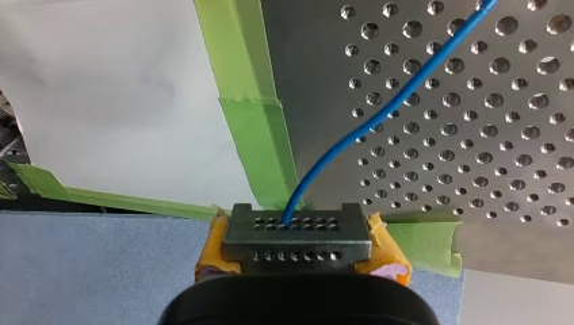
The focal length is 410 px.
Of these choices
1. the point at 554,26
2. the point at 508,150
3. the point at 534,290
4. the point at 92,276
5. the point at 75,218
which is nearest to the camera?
the point at 554,26

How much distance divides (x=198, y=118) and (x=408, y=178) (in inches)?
6.00

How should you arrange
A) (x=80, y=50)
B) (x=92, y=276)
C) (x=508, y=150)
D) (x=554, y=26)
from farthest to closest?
1. (x=92, y=276)
2. (x=80, y=50)
3. (x=508, y=150)
4. (x=554, y=26)

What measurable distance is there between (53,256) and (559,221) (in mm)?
515

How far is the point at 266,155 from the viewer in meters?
0.30

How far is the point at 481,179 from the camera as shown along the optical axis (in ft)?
0.83

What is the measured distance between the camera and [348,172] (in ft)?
0.93

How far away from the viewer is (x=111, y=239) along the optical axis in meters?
0.46

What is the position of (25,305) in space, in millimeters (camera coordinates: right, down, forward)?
(-353, 176, 546)

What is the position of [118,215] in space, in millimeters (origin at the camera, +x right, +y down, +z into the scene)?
(-185, 46, 444)

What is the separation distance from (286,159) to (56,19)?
7.29 inches

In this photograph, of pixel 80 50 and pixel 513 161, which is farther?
pixel 80 50

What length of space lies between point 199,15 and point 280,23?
4.8 cm

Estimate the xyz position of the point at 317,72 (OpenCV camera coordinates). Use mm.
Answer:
(16, -58, 232)

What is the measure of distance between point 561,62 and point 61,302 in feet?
1.92

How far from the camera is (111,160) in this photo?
1.236ft

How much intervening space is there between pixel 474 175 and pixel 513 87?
6.5 centimetres

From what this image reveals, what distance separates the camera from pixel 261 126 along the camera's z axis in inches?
10.92

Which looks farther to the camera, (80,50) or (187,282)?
(187,282)

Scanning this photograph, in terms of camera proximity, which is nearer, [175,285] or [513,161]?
[513,161]

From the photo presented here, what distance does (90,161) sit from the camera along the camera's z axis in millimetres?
393

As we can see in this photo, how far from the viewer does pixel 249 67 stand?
244 millimetres

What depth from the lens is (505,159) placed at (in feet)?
0.77
